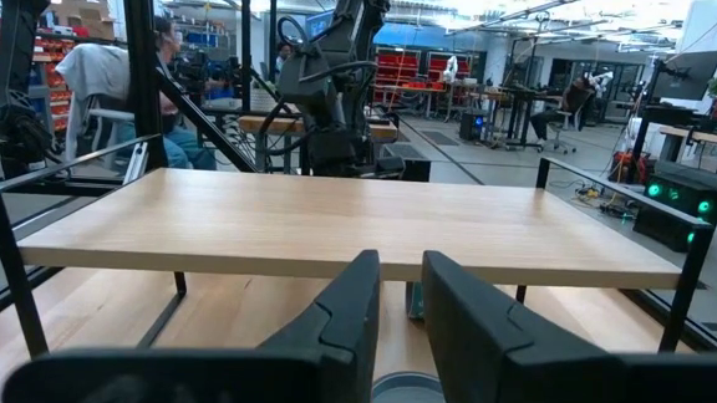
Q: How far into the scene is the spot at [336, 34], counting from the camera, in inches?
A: 23.4 inches
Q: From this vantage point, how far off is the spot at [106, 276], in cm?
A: 47.1 centimetres
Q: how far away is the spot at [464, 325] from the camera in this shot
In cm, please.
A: 7.6 centimetres
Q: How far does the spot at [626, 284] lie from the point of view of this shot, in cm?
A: 24.7 centimetres
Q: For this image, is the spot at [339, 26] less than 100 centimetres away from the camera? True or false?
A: True
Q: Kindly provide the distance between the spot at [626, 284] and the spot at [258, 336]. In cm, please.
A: 30.2 centimetres
